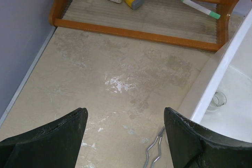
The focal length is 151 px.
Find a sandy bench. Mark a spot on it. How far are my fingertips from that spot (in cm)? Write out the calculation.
Where the fingertips would meet: pixel (124, 110), depth ≈ 14.8 cm
Sandy bench: pixel (122, 63), depth ≈ 40.5 cm
Ahead = object depth − fingertip depth = 40.5 − 14.8 = 25.7 cm
Right of the fingertips ≈ -2.0 cm
Down from the fingertips ≈ -8.4 cm
Total distance = √(ahead² + right² + down²) = √(25.7² + (-2.0)² + (-8.4)²) = 27.1 cm
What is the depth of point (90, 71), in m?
0.39
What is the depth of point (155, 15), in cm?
45.4
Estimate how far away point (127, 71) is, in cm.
40.1
